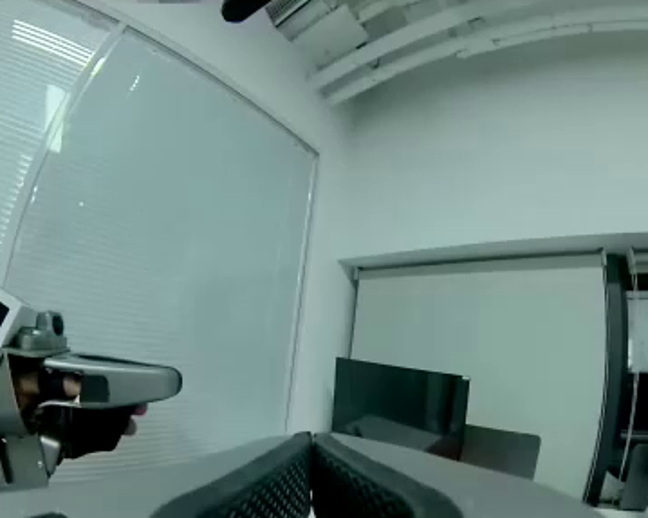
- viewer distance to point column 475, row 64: 150.1 centimetres
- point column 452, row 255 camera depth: 136.4 centimetres
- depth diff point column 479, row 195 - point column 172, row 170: 26.4 centimetres
